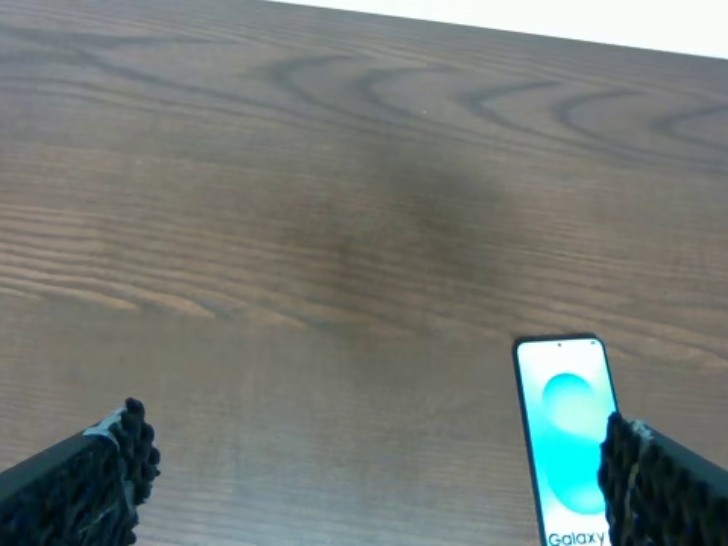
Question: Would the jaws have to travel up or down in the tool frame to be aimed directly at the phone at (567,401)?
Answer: Down.

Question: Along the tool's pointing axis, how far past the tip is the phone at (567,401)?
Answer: 23.1 cm.

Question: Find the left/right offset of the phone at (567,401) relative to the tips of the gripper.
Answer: Right: 14.6 cm.

